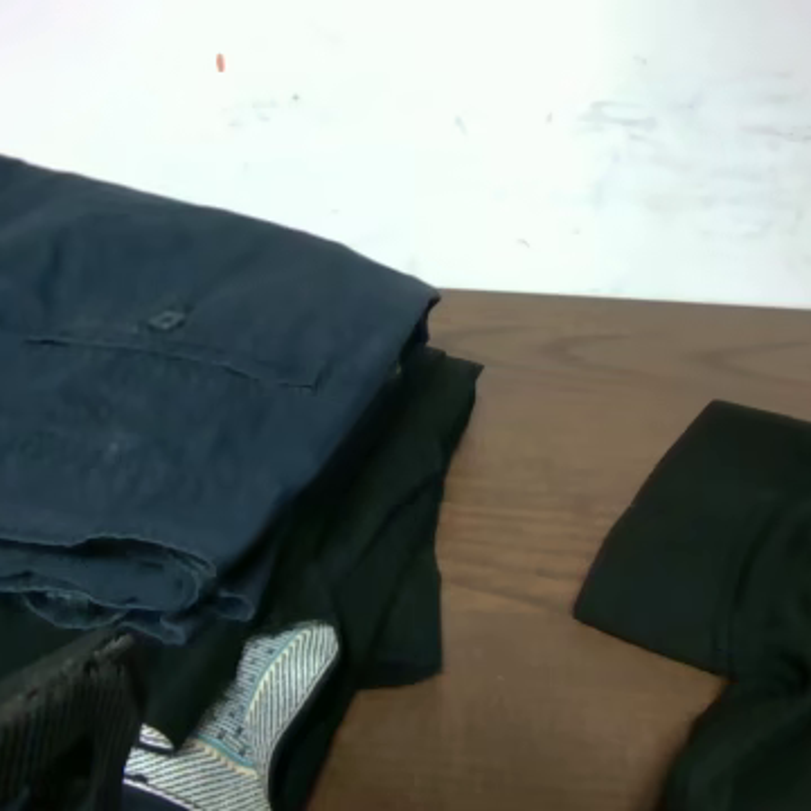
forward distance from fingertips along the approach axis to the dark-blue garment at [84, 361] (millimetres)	181
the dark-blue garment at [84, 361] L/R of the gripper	left
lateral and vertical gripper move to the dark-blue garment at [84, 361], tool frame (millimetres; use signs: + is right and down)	[-152, 32]
